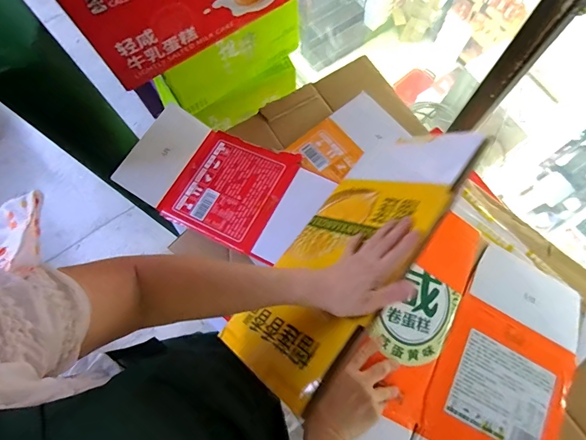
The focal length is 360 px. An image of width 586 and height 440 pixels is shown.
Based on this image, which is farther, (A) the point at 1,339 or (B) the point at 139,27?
(B) the point at 139,27

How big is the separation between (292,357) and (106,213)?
1473mm

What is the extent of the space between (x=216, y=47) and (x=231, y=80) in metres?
0.111

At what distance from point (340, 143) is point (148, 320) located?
0.485 meters

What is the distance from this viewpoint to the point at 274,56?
89.0 cm

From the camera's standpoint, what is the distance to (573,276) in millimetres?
671

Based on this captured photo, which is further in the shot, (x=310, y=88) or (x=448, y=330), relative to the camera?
(x=310, y=88)

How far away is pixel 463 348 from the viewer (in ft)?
1.785

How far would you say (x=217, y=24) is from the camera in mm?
628

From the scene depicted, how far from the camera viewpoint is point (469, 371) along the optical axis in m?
0.538

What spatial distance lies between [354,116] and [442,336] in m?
0.451

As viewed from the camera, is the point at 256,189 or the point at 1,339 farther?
the point at 256,189

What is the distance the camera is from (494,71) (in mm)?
730

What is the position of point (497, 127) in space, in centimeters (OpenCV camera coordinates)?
(78.8, -35.7, 139.5)

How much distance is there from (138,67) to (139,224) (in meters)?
1.150

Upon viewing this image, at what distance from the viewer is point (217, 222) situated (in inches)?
26.13

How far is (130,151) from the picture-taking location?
26.56 inches

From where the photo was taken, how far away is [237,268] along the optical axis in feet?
1.288

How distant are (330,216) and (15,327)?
0.424m

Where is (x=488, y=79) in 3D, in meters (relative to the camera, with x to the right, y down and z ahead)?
(0.407, -0.291, 0.751)

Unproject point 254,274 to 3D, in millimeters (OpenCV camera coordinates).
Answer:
(-41, 58, 391)

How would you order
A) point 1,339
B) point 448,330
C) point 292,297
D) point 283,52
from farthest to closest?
point 283,52, point 448,330, point 292,297, point 1,339

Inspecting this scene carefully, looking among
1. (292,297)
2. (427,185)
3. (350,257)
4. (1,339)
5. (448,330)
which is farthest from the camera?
(448,330)
